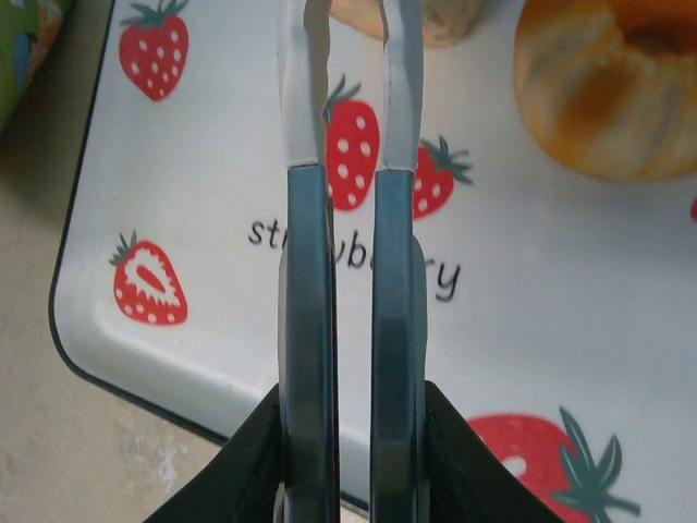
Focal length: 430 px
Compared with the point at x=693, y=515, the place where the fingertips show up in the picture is higher.
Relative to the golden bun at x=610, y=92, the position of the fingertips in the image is lower.
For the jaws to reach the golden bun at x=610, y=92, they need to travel 73 mm to the right, 59 mm up and 62 mm forward.
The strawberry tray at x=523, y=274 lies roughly 105 mm from the fingertips.
